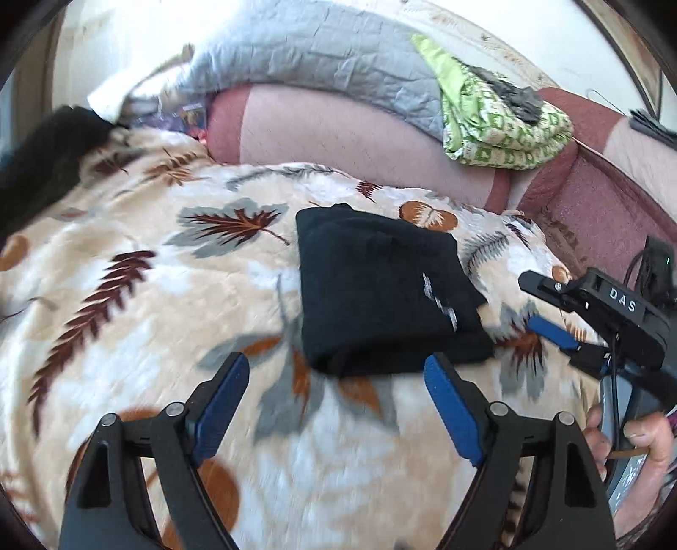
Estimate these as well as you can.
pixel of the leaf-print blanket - (127, 330)
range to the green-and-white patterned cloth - 0.374 meters.
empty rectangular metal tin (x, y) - Not in frame.
